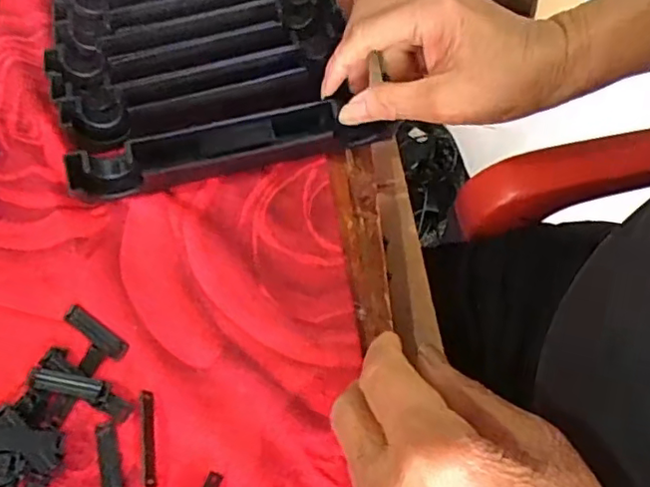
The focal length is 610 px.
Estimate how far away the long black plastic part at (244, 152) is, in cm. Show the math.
Endpoints: (69, 186), (391, 122)
True size ≈ 20.2 cm
Apparent size = sqrt((391 - 69)^2 + (186 - 122)^2) = 328 px
Depth = focal length * true size / apparent size = 610 * 20.2 / 328 = 37.6 cm
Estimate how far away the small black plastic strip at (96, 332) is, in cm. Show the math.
Endpoints: (68, 310), (124, 354)
True size ≈ 3.9 cm
Apparent size = sqrt((124 - 68)^2 + (354 - 310)^2) = 71 px
Depth = focal length * true size / apparent size = 610 * 3.9 / 71 = 33.5 cm
